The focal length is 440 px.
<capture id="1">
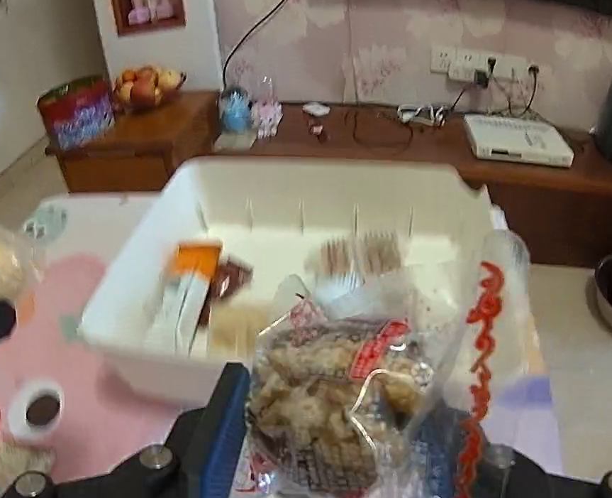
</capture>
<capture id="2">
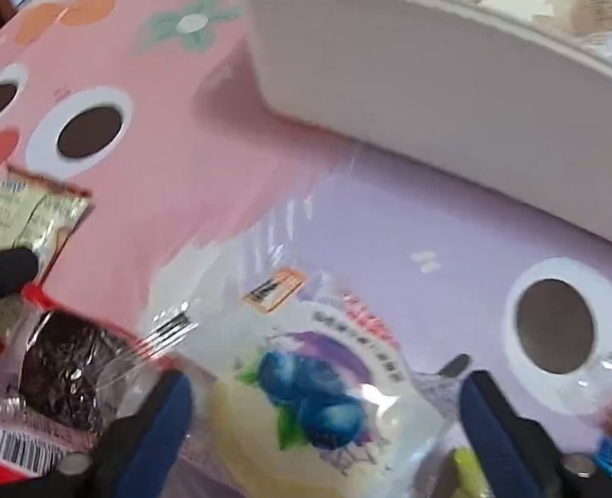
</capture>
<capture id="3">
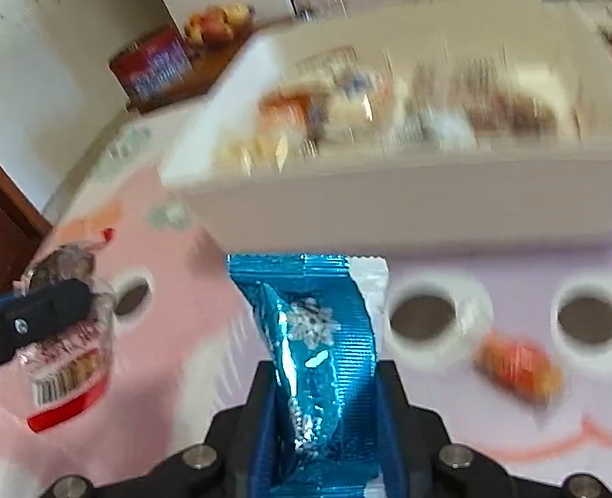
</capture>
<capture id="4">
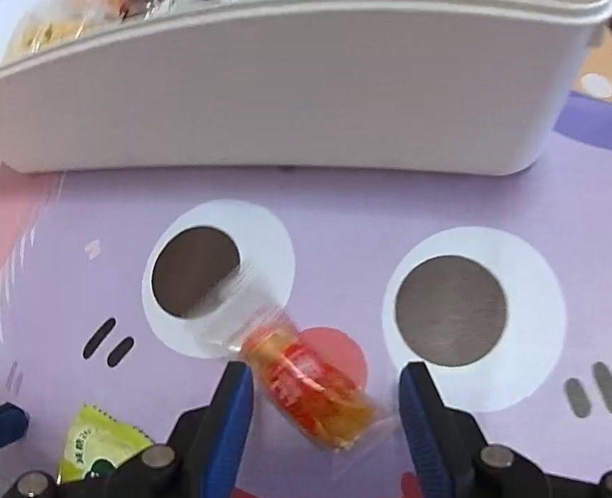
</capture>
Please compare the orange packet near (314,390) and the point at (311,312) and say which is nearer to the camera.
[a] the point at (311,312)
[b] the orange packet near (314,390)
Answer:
b
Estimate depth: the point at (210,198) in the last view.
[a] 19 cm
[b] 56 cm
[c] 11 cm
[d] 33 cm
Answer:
a
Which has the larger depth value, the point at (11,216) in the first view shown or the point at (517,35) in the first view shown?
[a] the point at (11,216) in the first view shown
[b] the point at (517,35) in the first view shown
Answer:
a
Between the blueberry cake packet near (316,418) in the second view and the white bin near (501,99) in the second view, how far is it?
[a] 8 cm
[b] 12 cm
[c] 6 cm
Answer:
b
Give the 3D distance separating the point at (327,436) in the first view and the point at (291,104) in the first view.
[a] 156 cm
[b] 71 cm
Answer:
a
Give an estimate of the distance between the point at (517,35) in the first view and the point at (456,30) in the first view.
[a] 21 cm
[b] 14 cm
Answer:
a
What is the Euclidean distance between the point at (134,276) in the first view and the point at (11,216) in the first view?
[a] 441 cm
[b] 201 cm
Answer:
b
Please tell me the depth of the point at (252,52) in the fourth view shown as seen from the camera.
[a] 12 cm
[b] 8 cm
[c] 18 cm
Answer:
a
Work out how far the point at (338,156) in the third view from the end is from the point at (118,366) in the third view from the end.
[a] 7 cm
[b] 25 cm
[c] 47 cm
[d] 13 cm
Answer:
d
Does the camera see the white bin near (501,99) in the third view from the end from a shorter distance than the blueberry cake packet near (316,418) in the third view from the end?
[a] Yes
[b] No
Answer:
b
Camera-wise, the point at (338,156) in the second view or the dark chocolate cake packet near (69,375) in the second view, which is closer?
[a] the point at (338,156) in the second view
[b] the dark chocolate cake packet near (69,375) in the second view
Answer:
b
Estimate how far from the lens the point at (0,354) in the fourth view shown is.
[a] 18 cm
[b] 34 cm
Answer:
a
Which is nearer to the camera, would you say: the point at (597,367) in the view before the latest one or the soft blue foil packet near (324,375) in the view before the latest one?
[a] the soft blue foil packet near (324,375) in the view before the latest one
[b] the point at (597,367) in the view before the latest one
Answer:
a
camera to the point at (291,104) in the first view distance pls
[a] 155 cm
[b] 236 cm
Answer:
a
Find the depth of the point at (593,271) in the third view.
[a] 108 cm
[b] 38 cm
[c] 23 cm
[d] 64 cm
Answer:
c
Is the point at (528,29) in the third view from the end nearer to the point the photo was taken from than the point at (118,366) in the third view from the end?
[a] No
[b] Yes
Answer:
b
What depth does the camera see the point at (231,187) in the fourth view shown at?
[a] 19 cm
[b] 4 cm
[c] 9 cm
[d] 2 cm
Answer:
a
